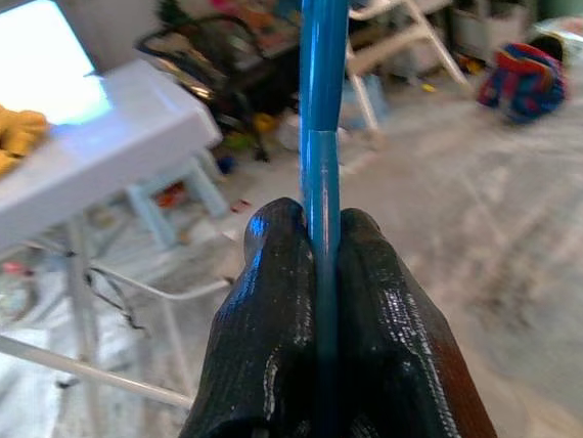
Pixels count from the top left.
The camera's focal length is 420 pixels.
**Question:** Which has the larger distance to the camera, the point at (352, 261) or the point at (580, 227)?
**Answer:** the point at (580, 227)

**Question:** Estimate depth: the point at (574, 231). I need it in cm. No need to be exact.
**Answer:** about 111 cm

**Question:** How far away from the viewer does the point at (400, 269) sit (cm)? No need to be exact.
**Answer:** about 7 cm

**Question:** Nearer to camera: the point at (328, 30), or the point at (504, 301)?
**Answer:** the point at (328, 30)

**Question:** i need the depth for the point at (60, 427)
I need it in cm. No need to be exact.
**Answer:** about 114 cm

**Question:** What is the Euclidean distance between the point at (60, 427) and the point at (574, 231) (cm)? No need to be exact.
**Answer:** about 150 cm

